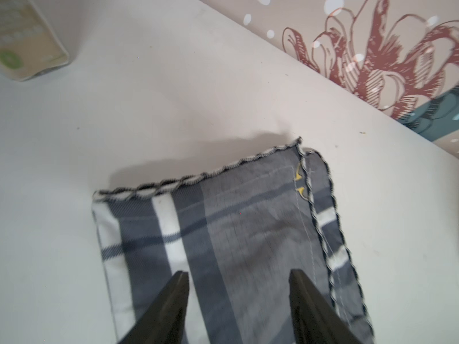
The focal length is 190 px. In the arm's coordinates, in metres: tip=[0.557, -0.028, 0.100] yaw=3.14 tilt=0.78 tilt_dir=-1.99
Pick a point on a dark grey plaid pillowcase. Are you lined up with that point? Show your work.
Dark grey plaid pillowcase: pixel (229, 226)
Spot straight below the gripper: (206, 250)
Gap right in the picture: about 0.019 m
Gap up in the picture: about 0.019 m
Picture right, in the arm's axes = (cos(yaw), sin(yaw)) = (cos(3.14), sin(3.14)) = (-1.000, 0.002)
Picture up, in the arm's axes = (-sin(yaw), cos(yaw)) = (-0.002, -1.000)
Move = gap right * picture right + gap up * picture up = 0.019 * (-1.000, 0.002) + 0.019 * (-0.002, -1.000) = (-0.019, -0.019) m
Goal = tip + move = (0.557, -0.028) + (-0.019, -0.019) = (0.538, -0.047) m
Length of the move = sqrt((-0.019)^2 + (-0.019)^2) = 0.027 m
Lined up (within 0.02 m)? 0.027 >= 0.02, so no
